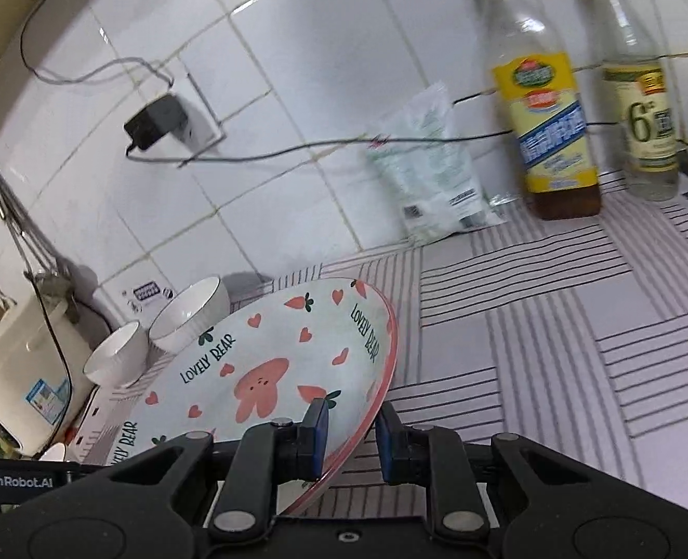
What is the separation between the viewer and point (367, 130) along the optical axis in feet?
1.267

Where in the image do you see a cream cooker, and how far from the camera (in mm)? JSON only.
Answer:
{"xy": [22, 373], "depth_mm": 436}

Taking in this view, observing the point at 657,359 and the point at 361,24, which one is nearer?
the point at 657,359

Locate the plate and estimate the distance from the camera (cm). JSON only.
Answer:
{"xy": [261, 373], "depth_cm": 25.2}

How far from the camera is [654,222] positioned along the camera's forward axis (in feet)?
0.882

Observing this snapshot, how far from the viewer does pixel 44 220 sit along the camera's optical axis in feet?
1.734

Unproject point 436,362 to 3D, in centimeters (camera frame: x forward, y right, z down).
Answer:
(27.3, 6.8, 6.0)

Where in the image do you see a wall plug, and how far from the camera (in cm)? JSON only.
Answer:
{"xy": [154, 121], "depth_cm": 34.6}

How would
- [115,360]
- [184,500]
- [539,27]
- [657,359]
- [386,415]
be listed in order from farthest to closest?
[115,360]
[539,27]
[657,359]
[386,415]
[184,500]

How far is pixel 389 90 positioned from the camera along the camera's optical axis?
1.224ft

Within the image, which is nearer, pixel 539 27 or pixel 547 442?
pixel 547 442

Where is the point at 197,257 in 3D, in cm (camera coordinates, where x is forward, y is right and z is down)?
(53.2, -21.0, -3.5)

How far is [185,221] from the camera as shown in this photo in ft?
1.640

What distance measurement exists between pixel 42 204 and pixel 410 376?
0.645 metres

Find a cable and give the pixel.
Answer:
(302,147)

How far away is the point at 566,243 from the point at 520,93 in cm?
14.0

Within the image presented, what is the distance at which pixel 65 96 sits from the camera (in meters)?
0.400

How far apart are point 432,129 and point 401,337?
0.205m

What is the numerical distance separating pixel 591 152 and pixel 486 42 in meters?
0.153

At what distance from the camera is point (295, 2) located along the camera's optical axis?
328mm

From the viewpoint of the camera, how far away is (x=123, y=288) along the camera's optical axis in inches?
23.19
